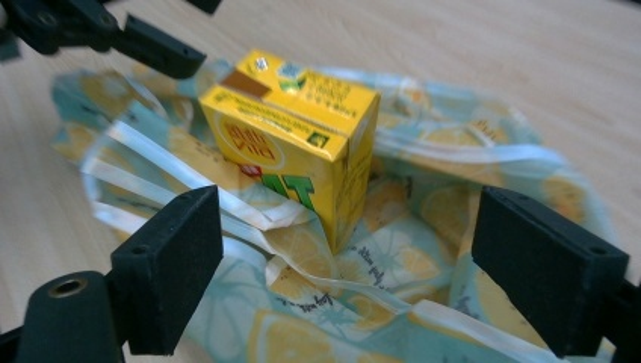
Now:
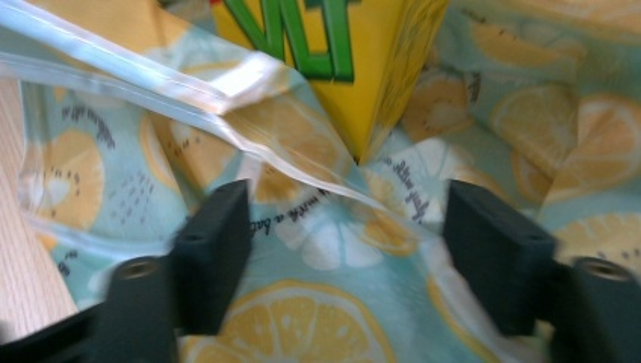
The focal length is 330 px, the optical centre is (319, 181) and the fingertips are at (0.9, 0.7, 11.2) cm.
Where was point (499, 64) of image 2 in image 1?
[423, 172]
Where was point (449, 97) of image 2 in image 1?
[393, 196]
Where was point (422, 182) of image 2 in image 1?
[378, 259]
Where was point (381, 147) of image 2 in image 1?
[349, 240]
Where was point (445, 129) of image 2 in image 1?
[391, 220]
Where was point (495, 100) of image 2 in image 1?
[421, 197]
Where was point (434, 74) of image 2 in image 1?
[383, 180]
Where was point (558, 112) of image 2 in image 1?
[461, 203]
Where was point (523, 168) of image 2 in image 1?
[443, 242]
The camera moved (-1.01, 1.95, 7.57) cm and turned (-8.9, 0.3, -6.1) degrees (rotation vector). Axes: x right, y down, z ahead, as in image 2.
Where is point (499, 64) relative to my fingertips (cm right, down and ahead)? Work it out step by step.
Same point in image 1: (423, 172)
Lens distortion: small
Without the rotation = (423, 172) rotated by (8.9, -0.3, 6.1) degrees = (426, 131)
Shift in x = 426 − 499 = -73 px
Pixels from centre = 426 − 319 = 107 px
Depth = (focal length × move right − pixels from centre × move ahead) ÷ shift = (330 × (-1.01) − 107 × 7.57) ÷ (-73) = (-333.3 − 809.99) ÷ (-73) = -1143.29 ÷ (-73) = 15.7 cm
Right of the camera = (x − centre x) × depth ÷ focal length = (499 − 319) × 15.7 ÷ 330 = 8.6 cm
Down from the camera = (y − centre y) × depth ÷ focal length = (64 − 181) × 15.7 ÷ 330 = -5.6 cm
Offset = (right, down, depth) − fingertips = (8.6, -5.6, 15.7) − (0.9, 0.7, 11.2) = (7.7, -6.3, 4.5) cm
Between the fingers? no
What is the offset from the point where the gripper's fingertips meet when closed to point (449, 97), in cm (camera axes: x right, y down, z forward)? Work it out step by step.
Same point in image 1: (393, 196)
Lens distortion: small
Without the rotation = (393, 196) rotated by (8.9, -0.3, 6.1) degrees = (392, 152)
Shift in x = 392 − 449 = -57 px
Pixels from centre = 392 − 319 = 73 px
Depth = (focal length × move right − pixels from centre × move ahead) ÷ shift = (330 × (-1.01) − 73 × 7.57) ÷ (-57) = (-333.3 − 552.61) ÷ (-57) = -885.91 ÷ (-57) = 15.5 cm
Right of the camera = (x − centre x) × depth ÷ focal length = (449 − 319) × 15.5 ÷ 330 = 6.1 cm
Down from the camera = (y − centre y) × depth ÷ focal length = (97 − 181) × 15.5 ÷ 330 = -3.9 cm
Offset = (right, down, depth) − fingertips = (6.1, -3.9, 15.5) − (0.9, 0.7, 11.2) = (5.2, -4.6, 4.3) cm
Between the fingers? no
